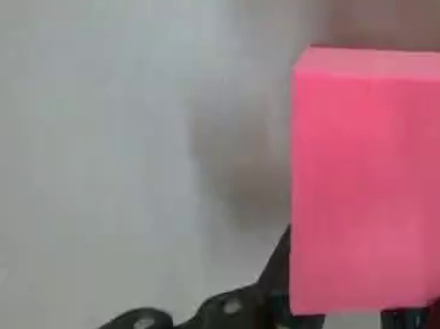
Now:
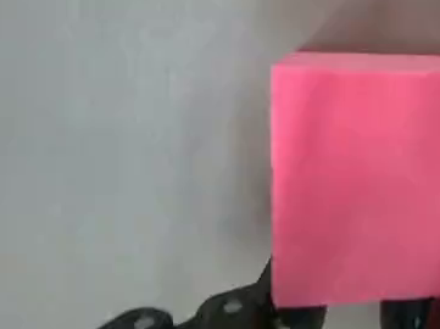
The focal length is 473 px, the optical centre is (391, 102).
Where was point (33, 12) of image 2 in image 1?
out of view
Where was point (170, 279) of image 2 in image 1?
out of view
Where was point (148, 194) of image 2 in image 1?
out of view
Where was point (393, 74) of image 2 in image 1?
moved
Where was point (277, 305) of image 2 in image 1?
on the gripper
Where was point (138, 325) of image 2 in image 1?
on the gripper
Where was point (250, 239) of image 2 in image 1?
out of view
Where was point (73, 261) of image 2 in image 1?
out of view
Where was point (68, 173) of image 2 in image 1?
out of view
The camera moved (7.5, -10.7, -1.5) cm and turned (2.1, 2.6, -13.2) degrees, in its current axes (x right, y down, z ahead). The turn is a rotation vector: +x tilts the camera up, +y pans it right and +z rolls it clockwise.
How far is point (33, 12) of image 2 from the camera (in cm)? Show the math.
Same point in image 1: out of view, so can't triangulate
Estimated depth ≈ 14.6 cm
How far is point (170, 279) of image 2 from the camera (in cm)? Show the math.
Same point in image 1: out of view, so can't triangulate
Estimated depth ≈ 16.9 cm
